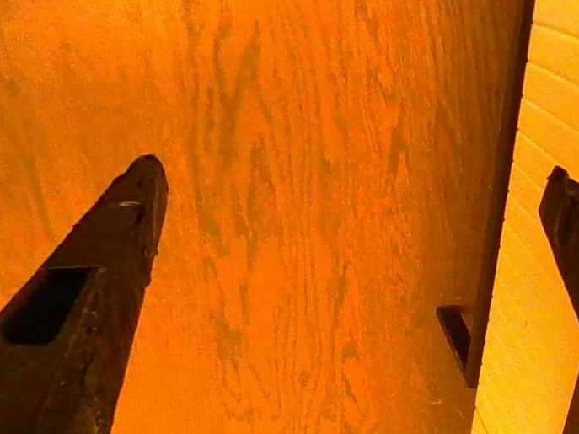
How long would a straight line from point 362,93 to point 59,224 be, in inches? Answer: 10.7 inches
I'd like the distance from the camera to point 221,295. (in inches) Answer: 19.7 inches
which is nearer, point 59,224 or point 345,420 Answer: point 59,224
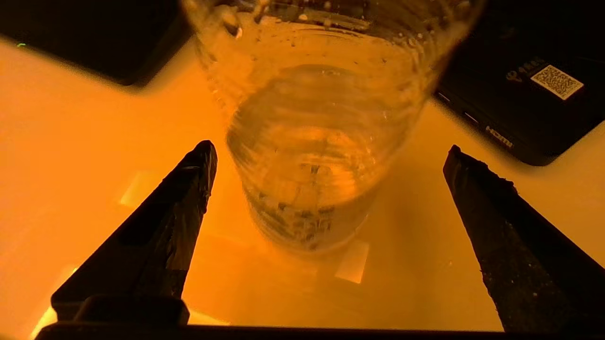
How long would a straight line from point 267,276 to point 28,273 be, in inches? Answer: 5.0 inches
I'd like the distance from the camera to point 412,179. (in inches) Answer: 6.8 inches
which is nearer, point 383,215 or point 459,67 Answer: point 383,215
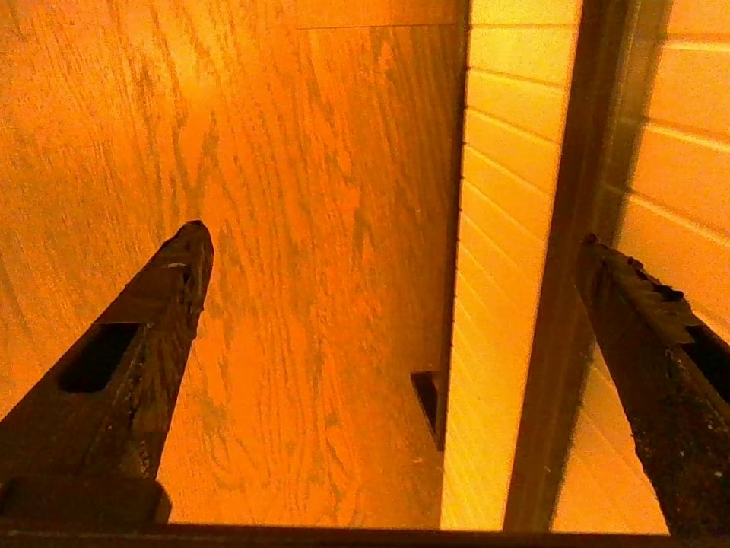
How long would a straight line from point 474,181 to point 273,127 be, in inches? Answer: 6.7 inches
I'd like the distance from the camera to point 23,147. (in inches) Answer: 13.7 inches
which is nearer, point 474,181 or point 2,399 Answer: point 474,181
